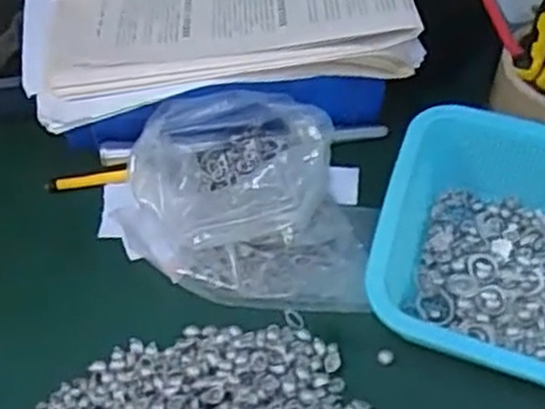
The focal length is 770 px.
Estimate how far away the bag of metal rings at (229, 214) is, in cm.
57.7
